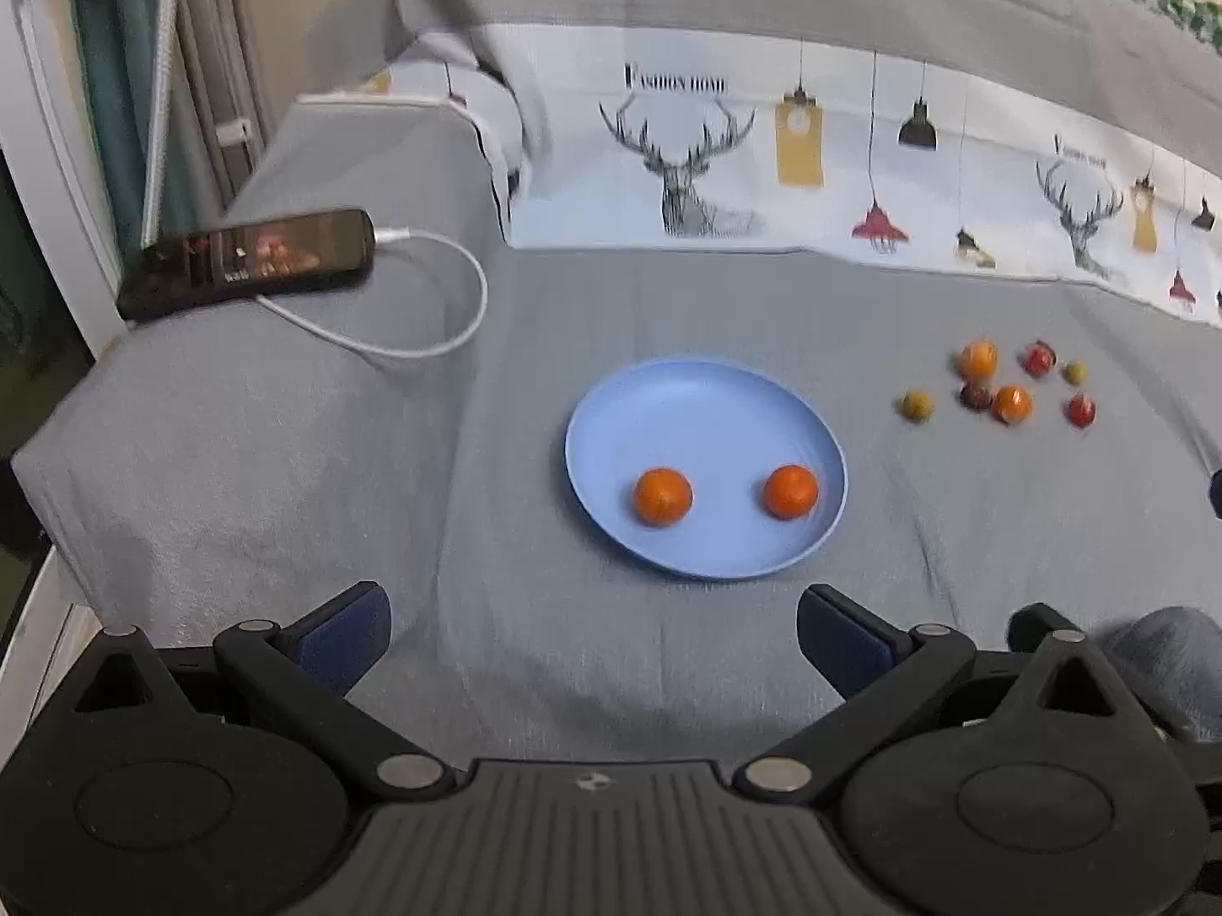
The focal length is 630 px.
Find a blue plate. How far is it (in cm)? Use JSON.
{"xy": [702, 398], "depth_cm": 48.8}
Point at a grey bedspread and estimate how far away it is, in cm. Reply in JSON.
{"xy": [263, 415], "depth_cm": 27.3}
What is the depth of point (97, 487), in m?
0.220
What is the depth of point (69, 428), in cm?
24.1
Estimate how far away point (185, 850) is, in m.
0.039
